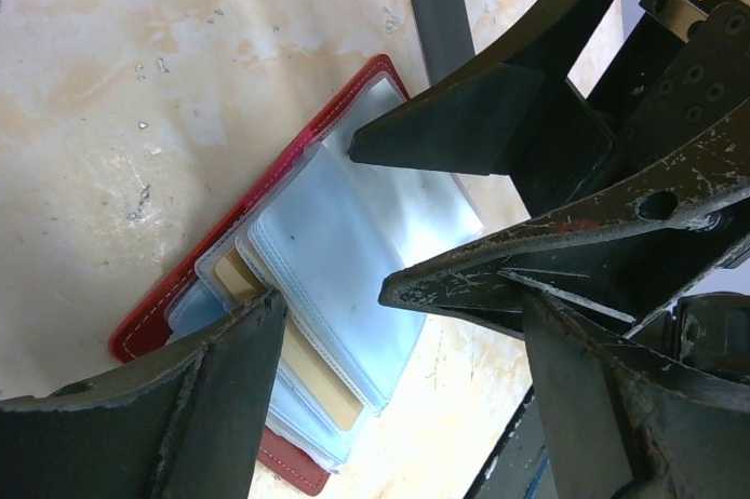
1. Which side should I shove the red card holder at (x=141, y=336) from, left or right, so it slides out of the frame across the more distant side edge?
left
2. If arms enter from the left and right edges of the photo and the nearer arm always does the grasp, should the left arm take the red card holder at (x=141, y=336)?
yes
